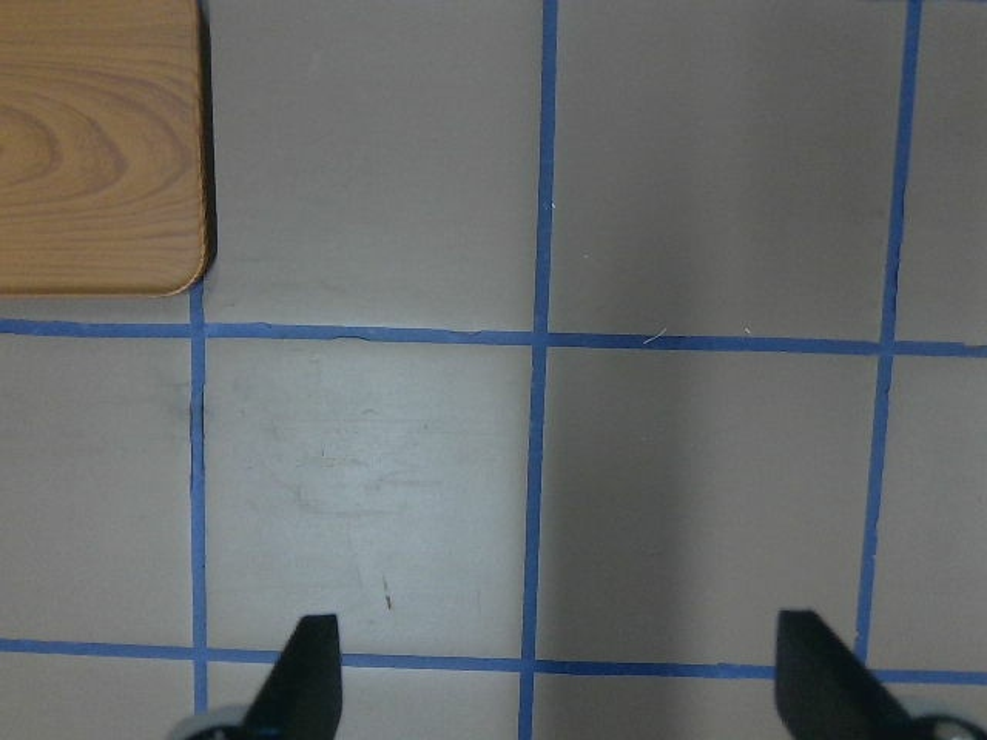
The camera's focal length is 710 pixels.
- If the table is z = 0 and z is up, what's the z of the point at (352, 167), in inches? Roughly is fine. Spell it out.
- Zero inches
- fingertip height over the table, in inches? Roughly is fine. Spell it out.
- Fourteen inches
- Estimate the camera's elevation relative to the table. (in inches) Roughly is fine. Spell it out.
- Twenty inches
